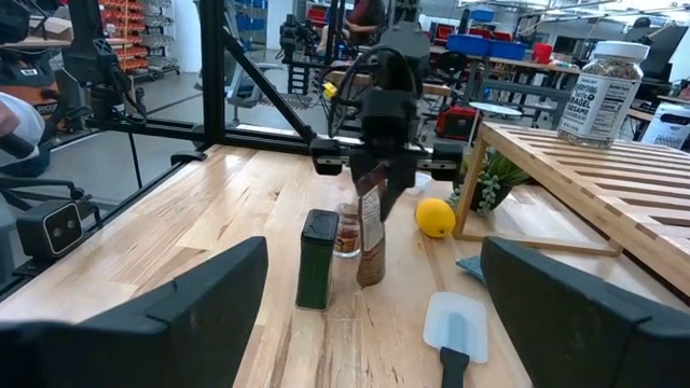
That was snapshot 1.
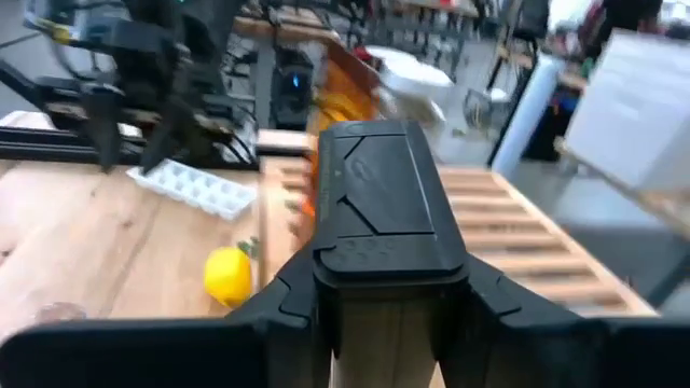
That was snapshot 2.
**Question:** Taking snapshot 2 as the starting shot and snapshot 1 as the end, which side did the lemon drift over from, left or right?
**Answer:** left

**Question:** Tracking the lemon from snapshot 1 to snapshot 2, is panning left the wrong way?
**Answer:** no

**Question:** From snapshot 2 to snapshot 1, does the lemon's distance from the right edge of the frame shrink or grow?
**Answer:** shrink

